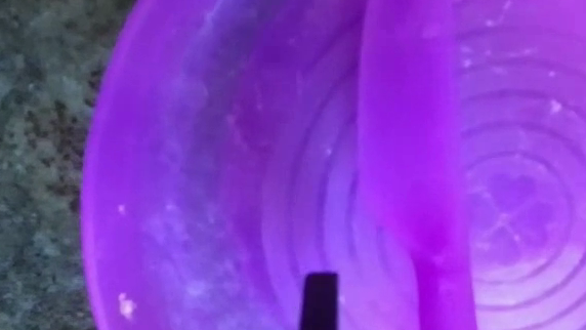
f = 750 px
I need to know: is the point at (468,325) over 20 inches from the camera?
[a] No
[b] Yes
a
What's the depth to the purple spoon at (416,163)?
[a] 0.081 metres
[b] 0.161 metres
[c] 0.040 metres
b
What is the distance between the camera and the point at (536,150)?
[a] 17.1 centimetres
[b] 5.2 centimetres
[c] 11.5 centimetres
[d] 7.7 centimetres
a
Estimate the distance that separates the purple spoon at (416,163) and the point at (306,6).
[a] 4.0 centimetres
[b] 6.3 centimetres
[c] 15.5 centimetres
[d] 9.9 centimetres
a
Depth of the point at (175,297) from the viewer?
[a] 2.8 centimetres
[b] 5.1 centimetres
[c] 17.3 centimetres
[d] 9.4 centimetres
c
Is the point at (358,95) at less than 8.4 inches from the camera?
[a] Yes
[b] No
a
